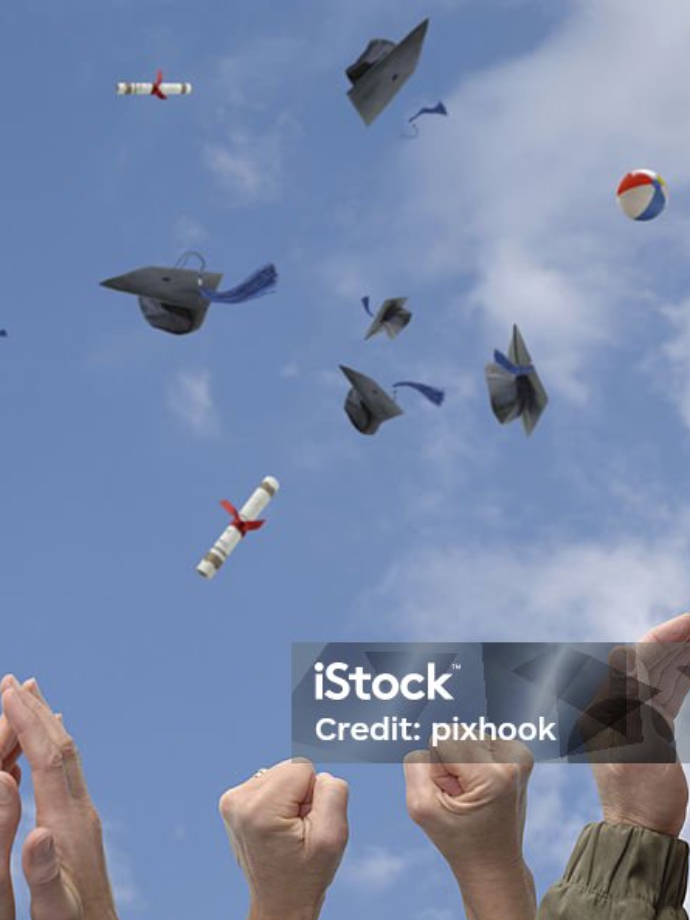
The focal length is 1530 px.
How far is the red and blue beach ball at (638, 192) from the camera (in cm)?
882.8
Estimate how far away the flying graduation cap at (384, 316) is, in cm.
902.3
